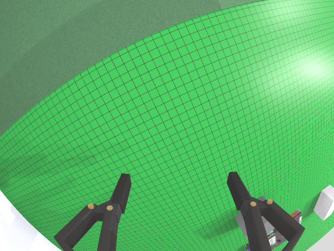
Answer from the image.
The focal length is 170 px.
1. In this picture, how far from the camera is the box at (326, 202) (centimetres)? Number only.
31.4
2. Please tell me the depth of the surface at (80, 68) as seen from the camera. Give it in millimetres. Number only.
980
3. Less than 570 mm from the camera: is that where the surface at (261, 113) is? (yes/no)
Yes.
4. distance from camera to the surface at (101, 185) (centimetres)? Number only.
24.0
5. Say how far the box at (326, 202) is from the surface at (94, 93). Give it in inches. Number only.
24.5
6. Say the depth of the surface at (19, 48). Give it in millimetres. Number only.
849
